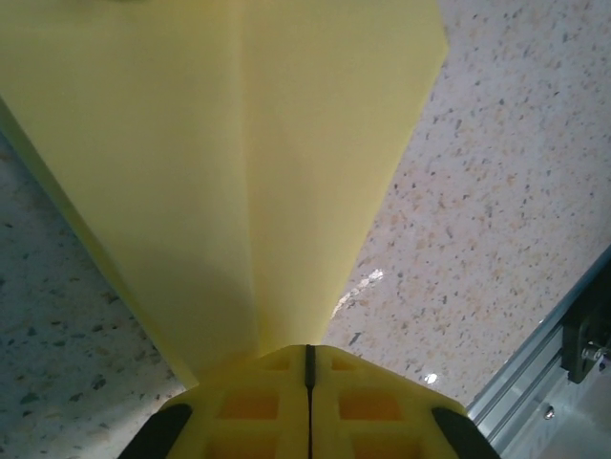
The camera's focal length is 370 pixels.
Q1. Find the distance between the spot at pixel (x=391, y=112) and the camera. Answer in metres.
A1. 0.111

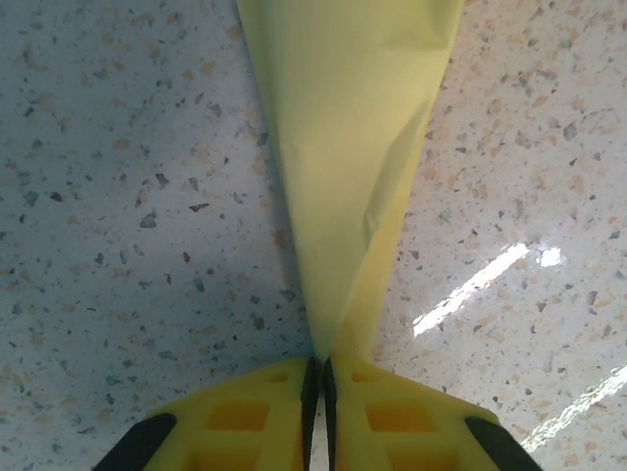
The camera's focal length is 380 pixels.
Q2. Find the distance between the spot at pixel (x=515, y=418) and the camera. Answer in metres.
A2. 0.097

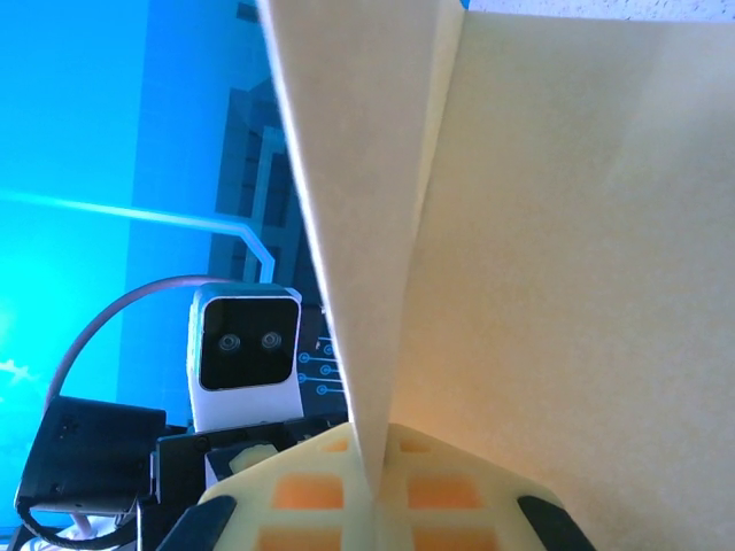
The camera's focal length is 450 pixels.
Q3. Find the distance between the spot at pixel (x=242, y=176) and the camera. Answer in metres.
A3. 0.652

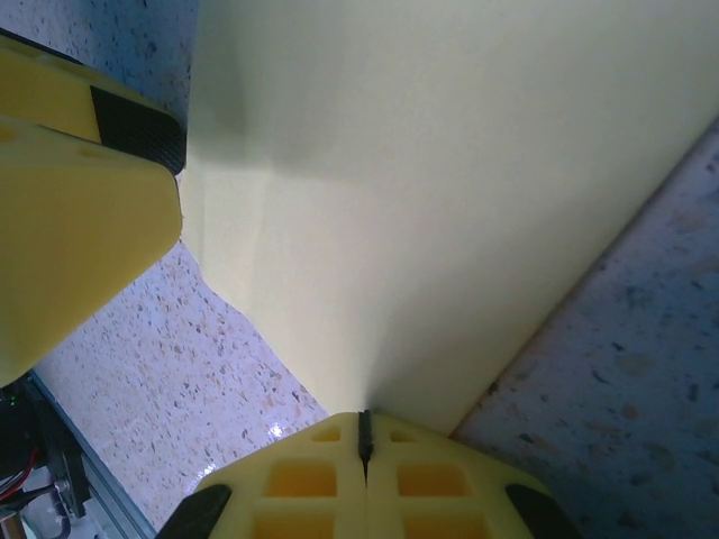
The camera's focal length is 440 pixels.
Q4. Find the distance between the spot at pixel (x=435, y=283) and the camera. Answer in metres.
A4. 0.074

